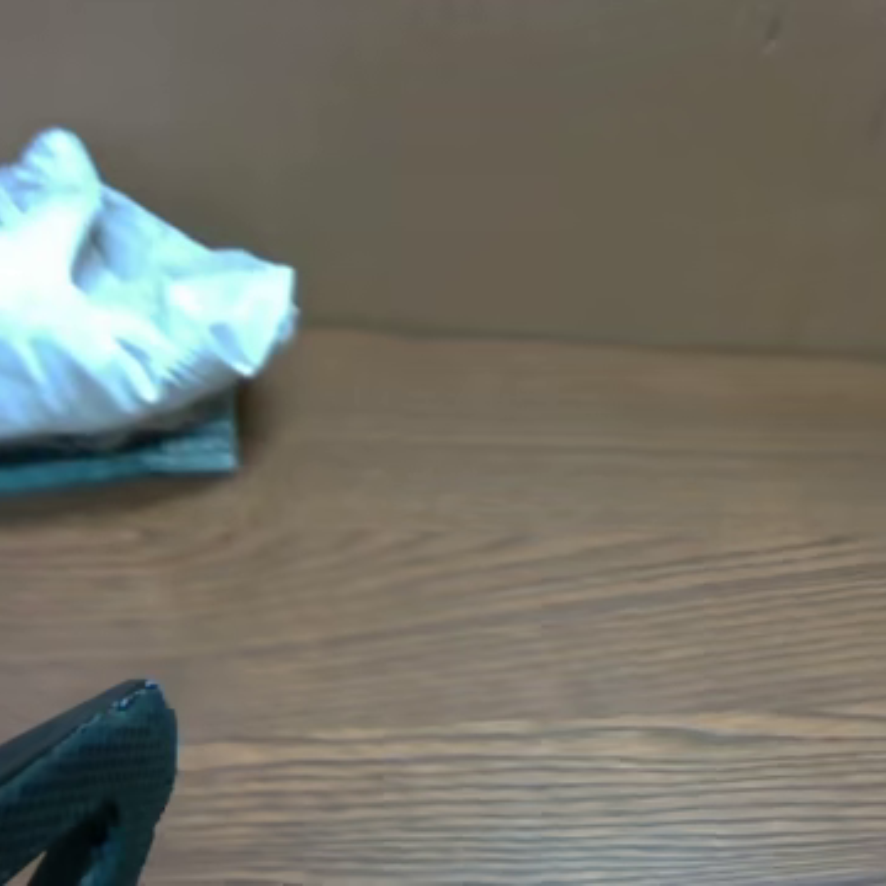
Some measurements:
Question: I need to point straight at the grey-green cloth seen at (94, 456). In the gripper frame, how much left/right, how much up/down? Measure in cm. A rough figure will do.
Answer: left 23 and down 10

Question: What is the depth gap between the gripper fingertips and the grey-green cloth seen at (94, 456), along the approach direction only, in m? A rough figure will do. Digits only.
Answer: 0.27

